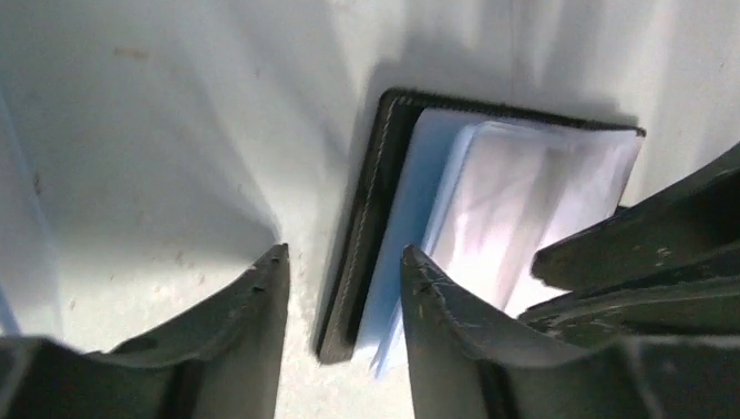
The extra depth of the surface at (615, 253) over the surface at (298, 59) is 0.053 m.
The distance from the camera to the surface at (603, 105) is 0.212 m.
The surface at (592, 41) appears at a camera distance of 0.191 m.
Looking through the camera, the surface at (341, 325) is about 0.179 m away.
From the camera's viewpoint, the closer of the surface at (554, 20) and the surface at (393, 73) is the surface at (393, 73).
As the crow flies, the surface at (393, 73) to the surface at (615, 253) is 0.108 m.
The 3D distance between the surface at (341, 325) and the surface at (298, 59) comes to 0.098 m.
